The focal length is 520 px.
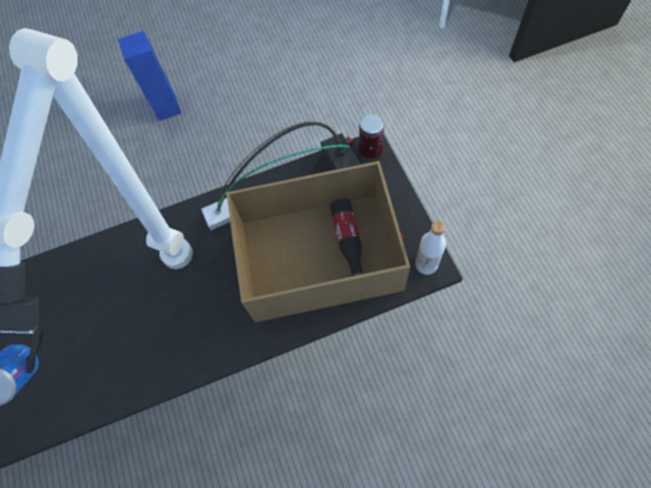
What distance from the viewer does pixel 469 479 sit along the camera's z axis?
1.740m

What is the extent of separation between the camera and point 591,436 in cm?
177.1

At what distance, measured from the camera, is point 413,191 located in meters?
1.475

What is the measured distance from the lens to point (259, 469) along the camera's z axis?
1.793 metres

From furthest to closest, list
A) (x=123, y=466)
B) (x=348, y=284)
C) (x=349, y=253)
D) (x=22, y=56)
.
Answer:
(x=123, y=466)
(x=349, y=253)
(x=348, y=284)
(x=22, y=56)

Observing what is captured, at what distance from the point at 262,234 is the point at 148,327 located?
393mm

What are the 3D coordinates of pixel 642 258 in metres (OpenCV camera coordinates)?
(1.240, 0.058, 2.017)

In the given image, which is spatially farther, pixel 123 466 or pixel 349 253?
pixel 123 466

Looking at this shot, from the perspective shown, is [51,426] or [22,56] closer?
[22,56]

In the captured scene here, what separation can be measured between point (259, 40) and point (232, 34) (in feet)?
0.501

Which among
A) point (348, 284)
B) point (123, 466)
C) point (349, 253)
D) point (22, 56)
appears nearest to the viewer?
point (22, 56)

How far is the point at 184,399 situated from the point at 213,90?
1.438m

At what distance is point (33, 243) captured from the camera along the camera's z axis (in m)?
2.211

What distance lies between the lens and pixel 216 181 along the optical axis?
2281 mm

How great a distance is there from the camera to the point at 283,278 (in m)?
1.389

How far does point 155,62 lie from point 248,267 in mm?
1214

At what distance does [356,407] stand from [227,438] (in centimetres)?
47.5

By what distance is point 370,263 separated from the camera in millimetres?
1390

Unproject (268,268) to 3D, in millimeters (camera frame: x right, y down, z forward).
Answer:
(-156, 68, 1402)

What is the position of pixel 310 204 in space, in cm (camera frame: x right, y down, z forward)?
(-4.1, -11.0, 144.6)

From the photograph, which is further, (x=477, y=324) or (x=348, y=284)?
(x=477, y=324)

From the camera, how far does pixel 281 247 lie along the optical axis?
142.6cm

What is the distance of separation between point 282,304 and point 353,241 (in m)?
0.255
